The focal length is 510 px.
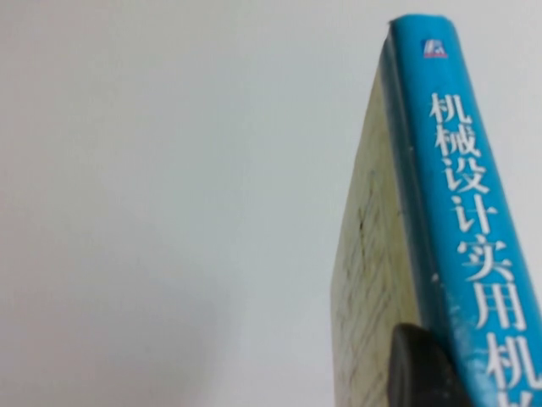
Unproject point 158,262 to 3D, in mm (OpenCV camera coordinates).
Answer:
(-68, 34, 331)

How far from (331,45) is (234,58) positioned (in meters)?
0.07

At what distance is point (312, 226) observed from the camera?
32.8cm

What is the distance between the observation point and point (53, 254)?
1.114ft

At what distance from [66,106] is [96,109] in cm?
2.2

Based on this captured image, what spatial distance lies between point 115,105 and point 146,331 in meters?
0.16

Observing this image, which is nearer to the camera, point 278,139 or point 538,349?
point 538,349

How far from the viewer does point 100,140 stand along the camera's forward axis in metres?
0.35

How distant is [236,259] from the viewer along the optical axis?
32.7 centimetres

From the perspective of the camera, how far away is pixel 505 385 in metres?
0.08

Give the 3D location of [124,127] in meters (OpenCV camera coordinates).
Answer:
(-0.096, -0.056, 0.354)

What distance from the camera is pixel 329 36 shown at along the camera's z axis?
356 mm

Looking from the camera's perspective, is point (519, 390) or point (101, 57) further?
point (101, 57)

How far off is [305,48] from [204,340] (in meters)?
0.21

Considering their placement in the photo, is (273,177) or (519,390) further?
(273,177)

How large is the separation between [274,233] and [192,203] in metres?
0.06

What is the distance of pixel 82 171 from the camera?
1.149 feet

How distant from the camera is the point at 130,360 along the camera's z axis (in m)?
0.32

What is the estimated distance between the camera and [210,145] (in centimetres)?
34.5

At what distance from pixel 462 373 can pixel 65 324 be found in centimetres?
29.5

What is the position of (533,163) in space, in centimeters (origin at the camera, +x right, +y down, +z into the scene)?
(16.6, -2.9, 31.9)
